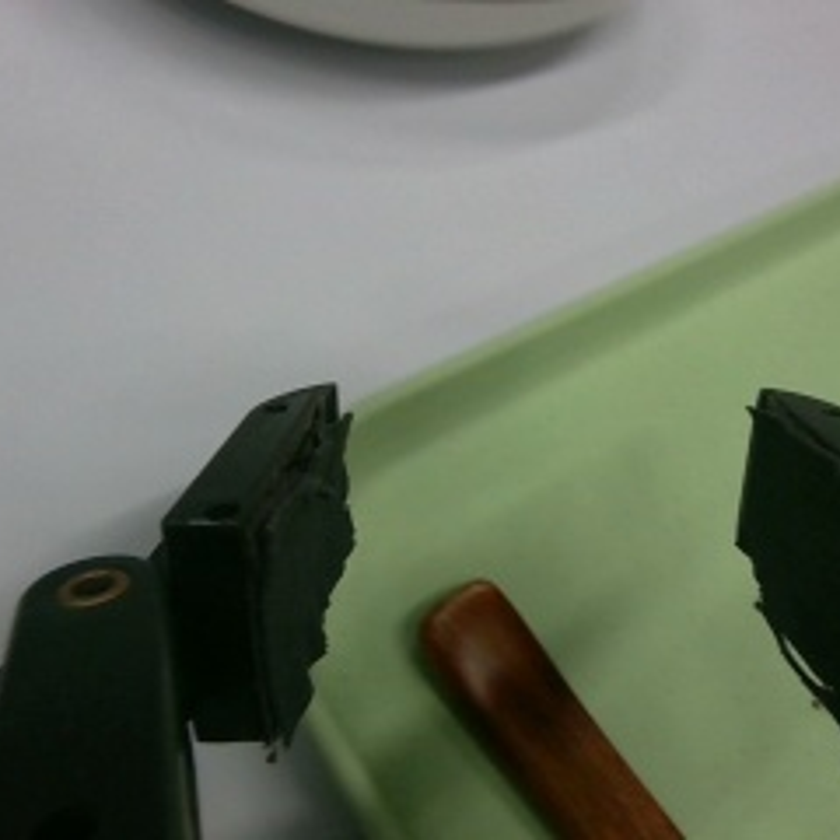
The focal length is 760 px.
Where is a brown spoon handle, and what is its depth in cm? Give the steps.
Position in the image: (540, 719)
Edges: (499, 763), (578, 705)
Size in pixels = √((578 - 499)² + (763 - 705)²) = 98 px
Actual size ≈ 1.4 cm
Distance = focal length × actual size / size in pixels = 760 × 1.4 / 98 = 10.9 cm
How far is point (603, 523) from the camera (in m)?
0.136
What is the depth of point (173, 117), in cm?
17.6
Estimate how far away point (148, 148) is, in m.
0.169
